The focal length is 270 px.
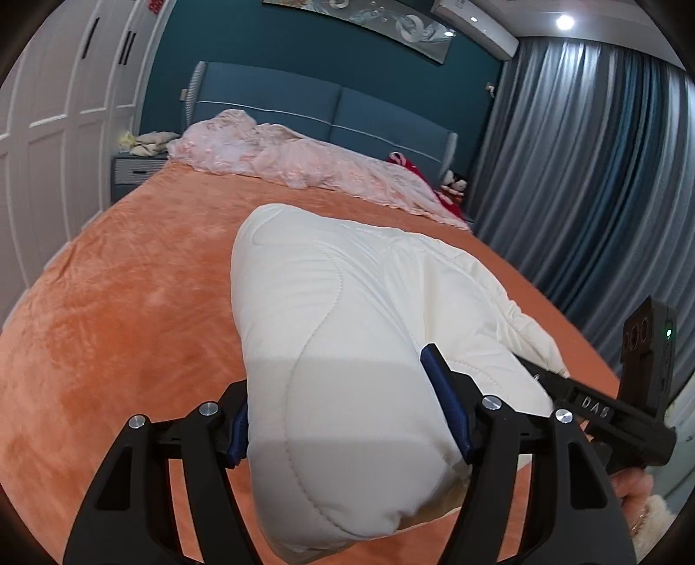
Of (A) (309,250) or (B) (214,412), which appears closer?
(B) (214,412)

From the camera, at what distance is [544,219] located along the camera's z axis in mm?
1404

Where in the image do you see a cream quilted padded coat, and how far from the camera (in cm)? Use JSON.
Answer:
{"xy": [330, 278], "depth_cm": 12.7}

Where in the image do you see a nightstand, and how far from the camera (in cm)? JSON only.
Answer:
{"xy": [135, 174], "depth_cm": 114.1}

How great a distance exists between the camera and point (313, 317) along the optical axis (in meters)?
0.109

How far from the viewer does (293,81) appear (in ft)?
4.306

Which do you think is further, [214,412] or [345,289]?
[345,289]

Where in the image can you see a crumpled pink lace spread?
(304,160)

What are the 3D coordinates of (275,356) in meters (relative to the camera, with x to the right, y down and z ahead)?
(-0.028, 0.028, 0.098)

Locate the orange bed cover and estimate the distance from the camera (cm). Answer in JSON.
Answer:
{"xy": [130, 304], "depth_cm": 33.3}

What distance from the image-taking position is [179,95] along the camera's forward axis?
116.9cm

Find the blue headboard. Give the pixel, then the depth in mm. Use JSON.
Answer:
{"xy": [330, 104], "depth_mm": 1451}

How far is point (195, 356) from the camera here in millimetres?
320

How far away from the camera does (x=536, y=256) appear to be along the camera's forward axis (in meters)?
1.451

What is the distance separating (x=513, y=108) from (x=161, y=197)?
2544 millimetres

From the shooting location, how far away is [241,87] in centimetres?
120.6

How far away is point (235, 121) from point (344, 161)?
0.636 m

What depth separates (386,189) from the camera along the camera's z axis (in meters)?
1.391

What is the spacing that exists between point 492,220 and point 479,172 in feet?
1.733

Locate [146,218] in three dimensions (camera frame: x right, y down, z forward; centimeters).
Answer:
(-54.1, -17.3, 55.6)

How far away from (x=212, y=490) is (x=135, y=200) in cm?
90.3

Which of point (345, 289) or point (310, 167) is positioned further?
point (310, 167)
